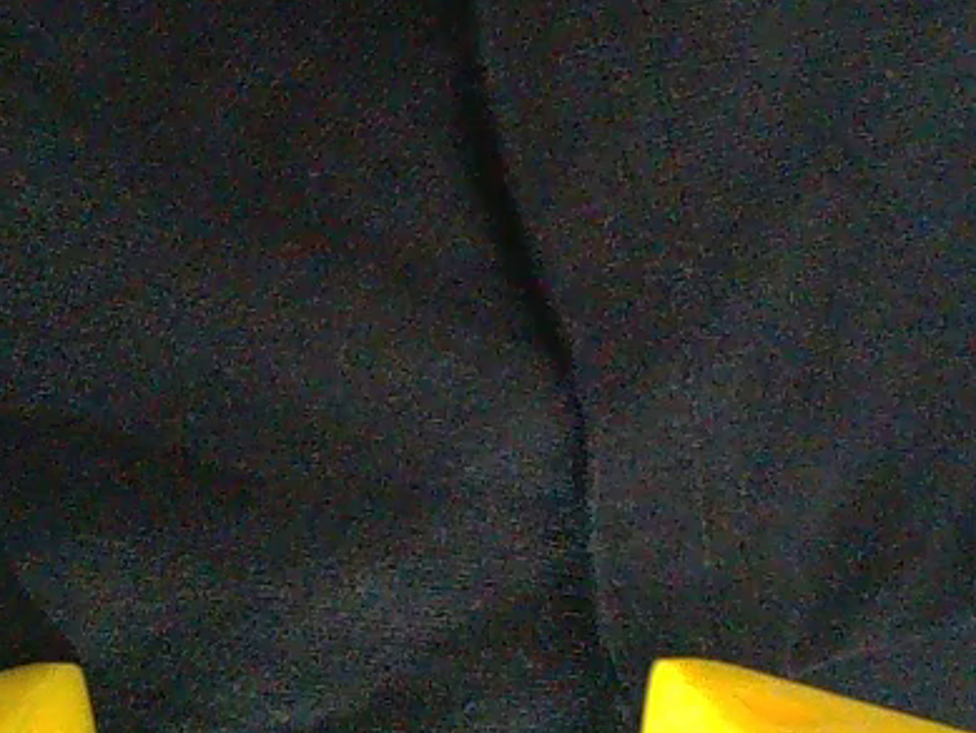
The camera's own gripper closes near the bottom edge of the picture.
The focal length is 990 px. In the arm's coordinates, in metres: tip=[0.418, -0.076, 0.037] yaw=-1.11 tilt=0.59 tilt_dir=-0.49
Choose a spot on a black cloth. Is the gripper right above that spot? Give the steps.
Black cloth: pixel (375, 244)
Going straight down, the gripper lands at: (315, 670)
Gap right in the picture ≈ 0.006 m
Gap up in the picture ≈ 0.044 m
Picture right, in the arm's axes = (cos(yaw), sin(yaw)) = (cos(-1.11), sin(-1.11)) = (0.445, -0.896)
Picture up, in the arm's axes = (-sin(yaw), cos(yaw)) = (0.896, 0.445)
Move = gap right × picture right + gap up × picture up = 0.006 × (0.445, -0.896) + 0.044 × (0.896, 0.445) = (0.042, 0.014) m
New position = tip + move = (0.418, -0.076) + (0.042, 0.014) = (0.460, -0.062) m
Length of the move = √(0.042² + 0.014²) = 0.044 m
Lined up (within 0.02 m)? 0.044 ≥ 0.02, so no
